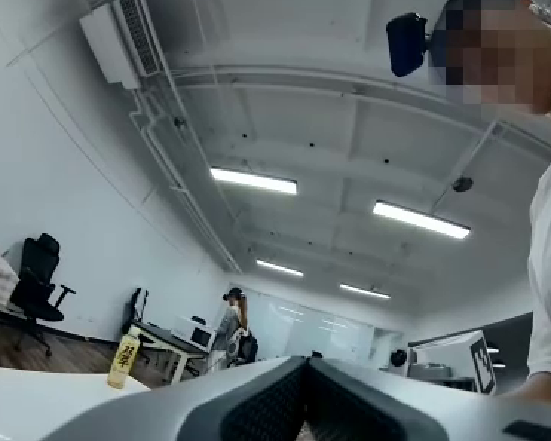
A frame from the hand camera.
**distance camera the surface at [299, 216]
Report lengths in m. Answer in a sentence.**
The z-distance from the camera to the surface at [299, 216] is 4.66 metres.

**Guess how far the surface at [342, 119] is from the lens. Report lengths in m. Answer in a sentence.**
As far as I can tell, the surface at [342, 119] is 2.60 metres from the camera.

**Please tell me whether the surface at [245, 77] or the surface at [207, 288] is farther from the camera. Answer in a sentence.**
Between the surface at [245, 77] and the surface at [207, 288], the object deeper in the scene is the surface at [207, 288].

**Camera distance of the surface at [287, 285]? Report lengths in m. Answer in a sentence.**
The picture puts the surface at [287, 285] at a depth of 5.78 metres.

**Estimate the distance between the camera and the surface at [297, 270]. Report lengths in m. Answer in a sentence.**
From where the picture was taken, the surface at [297, 270] is about 5.64 metres away.

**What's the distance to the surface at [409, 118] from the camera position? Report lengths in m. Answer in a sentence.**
The scene depth at the surface at [409, 118] is 2.20 metres.

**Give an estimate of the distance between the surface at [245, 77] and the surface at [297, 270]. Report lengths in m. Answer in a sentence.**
A straight line from the surface at [245, 77] to the surface at [297, 270] would be 4.42 metres long.

